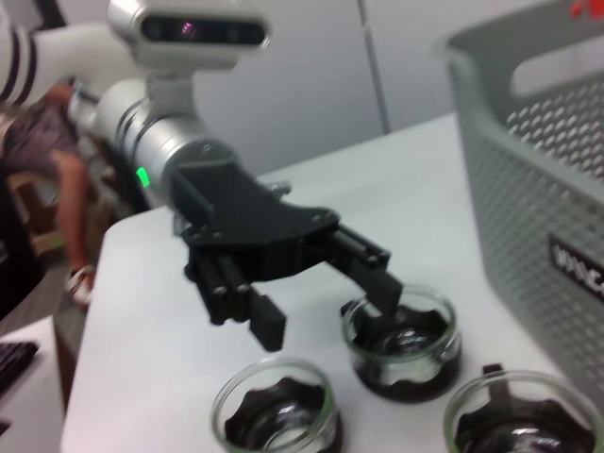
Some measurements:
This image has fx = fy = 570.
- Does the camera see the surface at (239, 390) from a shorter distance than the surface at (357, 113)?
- Yes.
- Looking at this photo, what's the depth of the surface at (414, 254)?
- 50.7 cm.
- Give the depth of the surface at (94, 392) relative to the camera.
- 46.2 cm.
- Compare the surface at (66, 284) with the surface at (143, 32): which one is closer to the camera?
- The surface at (143, 32).
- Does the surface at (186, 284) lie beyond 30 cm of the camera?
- Yes.
